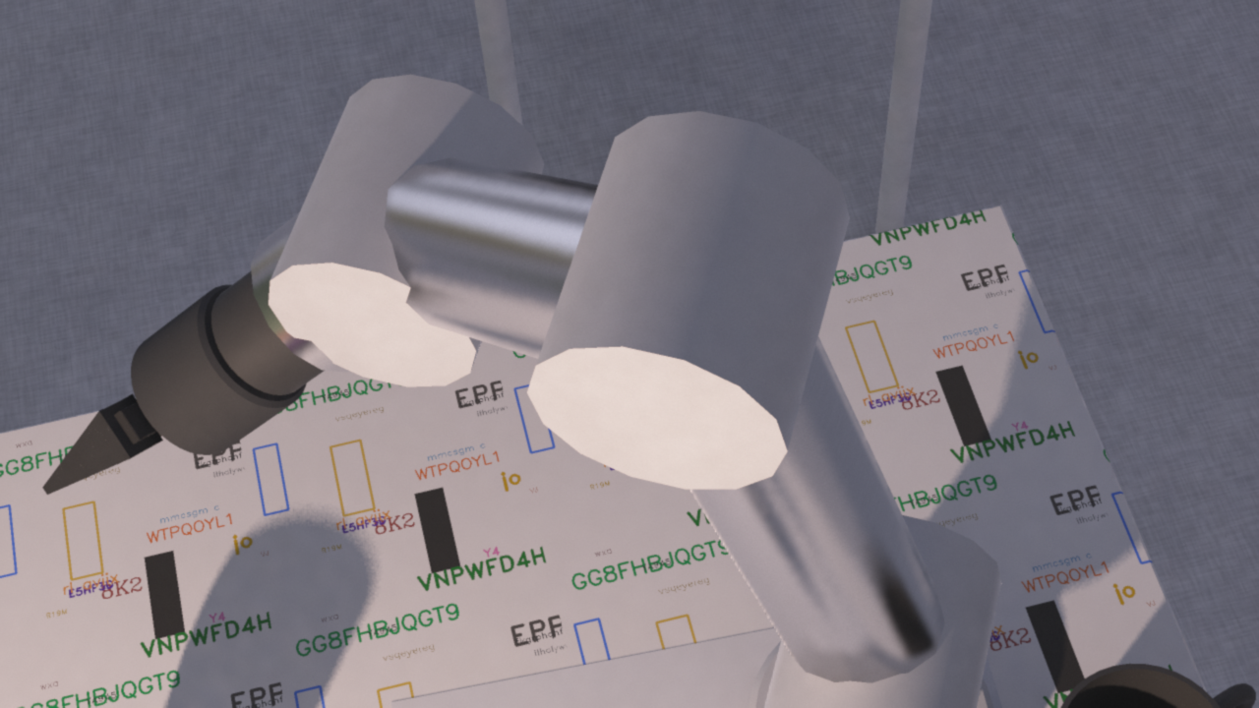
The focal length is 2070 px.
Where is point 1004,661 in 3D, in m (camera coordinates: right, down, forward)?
(0.210, 0.172, 1.155)

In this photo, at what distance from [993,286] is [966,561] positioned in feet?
1.026

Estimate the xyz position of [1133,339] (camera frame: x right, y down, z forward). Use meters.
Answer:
(0.504, -0.014, 2.069)

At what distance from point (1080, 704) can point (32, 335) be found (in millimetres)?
1368

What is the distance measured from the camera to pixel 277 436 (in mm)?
1249

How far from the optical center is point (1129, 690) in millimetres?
1066

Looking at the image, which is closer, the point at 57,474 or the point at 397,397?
the point at 57,474

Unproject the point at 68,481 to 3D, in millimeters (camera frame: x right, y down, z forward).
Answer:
(-290, 66, 1070)

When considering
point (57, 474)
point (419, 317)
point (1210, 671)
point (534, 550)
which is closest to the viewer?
point (419, 317)

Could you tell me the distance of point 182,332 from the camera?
1020 mm

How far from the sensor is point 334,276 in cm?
91.9

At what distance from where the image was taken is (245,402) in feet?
3.332

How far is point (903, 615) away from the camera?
37.33 inches

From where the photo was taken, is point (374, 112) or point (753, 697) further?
point (753, 697)

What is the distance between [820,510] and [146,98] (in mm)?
1583

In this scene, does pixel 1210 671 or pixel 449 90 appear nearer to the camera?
pixel 449 90

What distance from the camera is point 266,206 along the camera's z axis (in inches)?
86.46

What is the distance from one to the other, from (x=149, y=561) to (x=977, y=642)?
0.493 meters

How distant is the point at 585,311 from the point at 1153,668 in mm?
438

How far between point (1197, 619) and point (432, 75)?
3.271 ft

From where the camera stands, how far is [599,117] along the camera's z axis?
7.352 feet

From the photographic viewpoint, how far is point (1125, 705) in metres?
1.083

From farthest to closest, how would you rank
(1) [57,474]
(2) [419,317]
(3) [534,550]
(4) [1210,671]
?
(4) [1210,671]
(3) [534,550]
(1) [57,474]
(2) [419,317]
